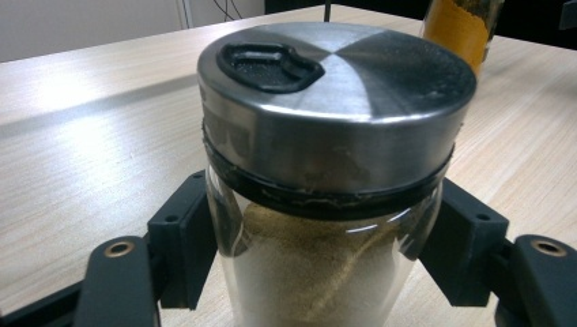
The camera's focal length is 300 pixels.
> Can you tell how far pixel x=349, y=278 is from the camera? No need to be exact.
About 7 cm
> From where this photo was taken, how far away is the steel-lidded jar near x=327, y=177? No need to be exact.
About 6 cm
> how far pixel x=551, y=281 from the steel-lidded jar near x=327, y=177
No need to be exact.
About 5 cm
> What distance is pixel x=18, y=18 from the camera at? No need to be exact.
About 106 cm
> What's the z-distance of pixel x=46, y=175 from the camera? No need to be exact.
About 26 cm
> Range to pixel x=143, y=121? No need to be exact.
About 33 cm
